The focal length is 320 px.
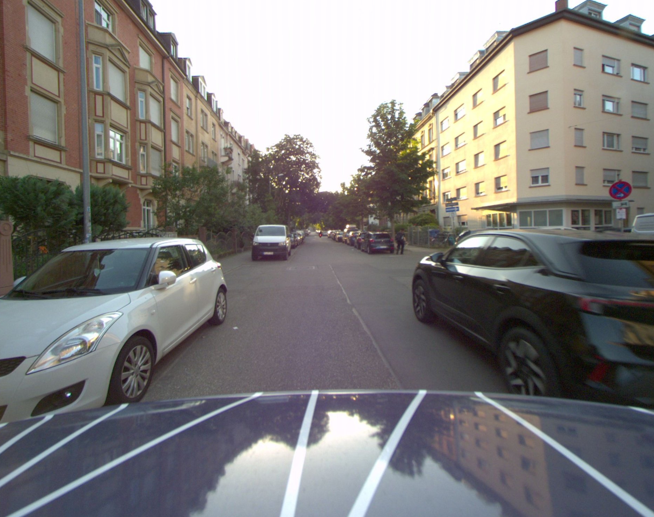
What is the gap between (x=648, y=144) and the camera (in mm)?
26306

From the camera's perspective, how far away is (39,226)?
19.8 feet

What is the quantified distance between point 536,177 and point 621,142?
25.6 feet

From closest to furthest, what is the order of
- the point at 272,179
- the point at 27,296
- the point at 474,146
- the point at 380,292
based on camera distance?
1. the point at 27,296
2. the point at 380,292
3. the point at 474,146
4. the point at 272,179

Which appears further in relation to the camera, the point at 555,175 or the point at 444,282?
the point at 555,175

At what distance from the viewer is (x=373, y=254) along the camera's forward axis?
70.3ft

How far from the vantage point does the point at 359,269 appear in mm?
12714

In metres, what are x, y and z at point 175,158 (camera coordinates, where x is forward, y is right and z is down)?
(24.99, -12.49, -8.23)

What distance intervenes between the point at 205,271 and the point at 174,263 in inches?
36.4

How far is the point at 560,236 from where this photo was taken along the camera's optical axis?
17934 mm

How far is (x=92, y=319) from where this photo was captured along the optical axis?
283 cm

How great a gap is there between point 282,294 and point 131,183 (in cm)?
1505

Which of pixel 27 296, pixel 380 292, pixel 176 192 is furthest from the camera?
pixel 176 192

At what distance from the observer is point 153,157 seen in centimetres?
2090

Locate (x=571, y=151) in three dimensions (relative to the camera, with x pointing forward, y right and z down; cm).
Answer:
(2254, 1721, -760)

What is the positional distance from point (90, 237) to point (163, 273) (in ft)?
13.8

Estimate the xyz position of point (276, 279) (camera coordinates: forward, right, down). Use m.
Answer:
(10.75, -1.75, 0.70)

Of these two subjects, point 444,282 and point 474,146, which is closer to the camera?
point 444,282

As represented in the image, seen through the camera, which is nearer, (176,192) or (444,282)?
(444,282)

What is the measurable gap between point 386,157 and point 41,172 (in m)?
18.3

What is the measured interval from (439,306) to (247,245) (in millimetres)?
22920

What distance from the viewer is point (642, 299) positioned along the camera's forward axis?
205cm

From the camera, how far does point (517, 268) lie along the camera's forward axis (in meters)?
3.07
